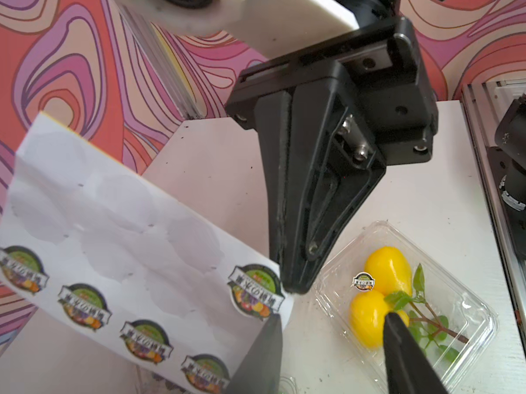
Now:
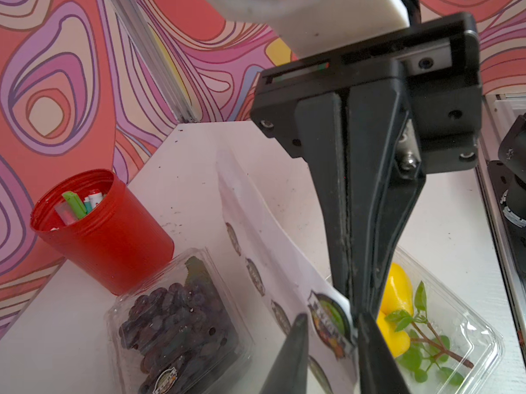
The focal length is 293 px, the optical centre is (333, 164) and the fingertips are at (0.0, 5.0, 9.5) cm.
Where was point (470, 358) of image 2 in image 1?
[465, 334]
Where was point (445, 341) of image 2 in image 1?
[444, 321]
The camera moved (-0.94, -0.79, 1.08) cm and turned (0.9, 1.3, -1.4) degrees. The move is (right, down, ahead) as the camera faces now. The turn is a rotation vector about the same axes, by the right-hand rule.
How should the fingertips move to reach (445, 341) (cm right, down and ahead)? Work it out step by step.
Same point in image 1: (444, 321)
Lens distortion: small, but non-square pixels can throw off triangulation
Depth by eye ≈ 30.2 cm
Right of the camera ≈ 11.6 cm
Down from the camera ≈ 17.1 cm
From the fingertips = (right, down, depth) − fingertips = (11.6, 17.1, 30.2) − (0.0, 5.0, 9.5) = (11.6, 12.1, 20.7) cm
Between the fingers? no
